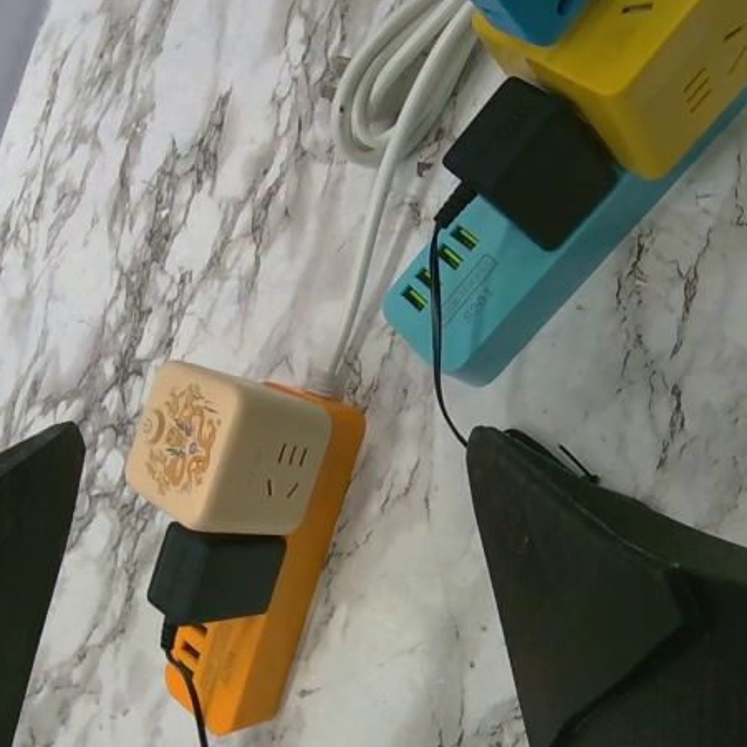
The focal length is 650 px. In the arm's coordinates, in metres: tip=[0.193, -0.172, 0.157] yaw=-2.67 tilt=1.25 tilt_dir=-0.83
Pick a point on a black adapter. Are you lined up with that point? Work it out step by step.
Black adapter: pixel (527, 154)
Spot straight below the gripper: (517, 482)
Offset right in the picture ≈ 0.044 m
Offset up in the picture ≈ 0.090 m
Picture right, in the arm's axes = (cos(yaw), sin(yaw)) = (cos(-2.67), sin(-2.67)) = (-0.891, -0.454)
Picture up, in the arm's axes = (-sin(yaw), cos(yaw)) = (0.454, -0.891)
Move = offset right × picture right + offset up × picture up = 0.044 × (-0.891, -0.454) + 0.090 × (0.454, -0.891) = (0.002, -0.100) m
New position = tip + move = (0.193, -0.172) + (0.002, -0.100) = (0.195, -0.272) m
Length of the move = √(0.002² + (-0.100)²) = 0.100 m
Lined up (within 0.02 m)? 0.100 ≥ 0.02, so no
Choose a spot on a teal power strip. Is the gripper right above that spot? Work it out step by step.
Teal power strip: pixel (506, 284)
Spot straight below the gripper: (517, 482)
Offset right in the picture ≈ 0.015 m
Offset up in the picture ≈ 0.070 m
Picture right, in the arm's axes = (cos(yaw), sin(yaw)) = (cos(-2.67), sin(-2.67)) = (-0.891, -0.454)
Picture up, in the arm's axes = (-sin(yaw), cos(yaw)) = (0.454, -0.891)
Move = offset right × picture right + offset up × picture up = 0.015 × (-0.891, -0.454) + 0.070 × (0.454, -0.891) = (0.018, -0.069) m
New position = tip + move = (0.193, -0.172) + (0.018, -0.069) = (0.211, -0.241) m
Length of the move = √(0.018² + (-0.069)²) = 0.071 m
Lined up (within 0.02 m)? 0.071 ≥ 0.02, so no
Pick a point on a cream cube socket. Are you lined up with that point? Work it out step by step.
Cream cube socket: pixel (226, 456)
Spot straight below the gripper: (517, 482)
Offset right in the picture ≈ -0.072 m
Offset up in the picture ≈ 0.008 m
Picture right, in the arm's axes = (cos(yaw), sin(yaw)) = (cos(-2.67), sin(-2.67)) = (-0.891, -0.454)
Picture up, in the arm's axes = (-sin(yaw), cos(yaw)) = (0.454, -0.891)
Move = offset right × picture right + offset up × picture up = -0.072 × (-0.891, -0.454) + 0.008 × (0.454, -0.891) = (0.068, 0.026) m
New position = tip + move = (0.193, -0.172) + (0.068, 0.026) = (0.261, -0.146) m
Length of the move = √(0.068² + 0.026²) = 0.073 m
Lined up (within 0.02 m)? 0.073 ≥ 0.02, so no
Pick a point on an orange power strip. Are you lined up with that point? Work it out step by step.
Orange power strip: pixel (240, 660)
Spot straight below the gripper: (517, 482)
Offset right in the picture ≈ -0.122 m
Offset up in the picture ≈ -0.074 m
Picture right, in the arm's axes = (cos(yaw), sin(yaw)) = (cos(-2.67), sin(-2.67)) = (-0.891, -0.454)
Picture up, in the arm's axes = (-sin(yaw), cos(yaw)) = (0.454, -0.891)
Move = offset right × picture right + offset up × picture up = -0.122 × (-0.891, -0.454) + (-0.074) × (0.454, -0.891) = (0.075, 0.121) m
New position = tip + move = (0.193, -0.172) + (0.075, 0.121) = (0.268, -0.051) m
Length of the move = √(0.075² + 0.121²) = 0.142 m
Lined up (within 0.02 m)? 0.142 ≥ 0.02, so no
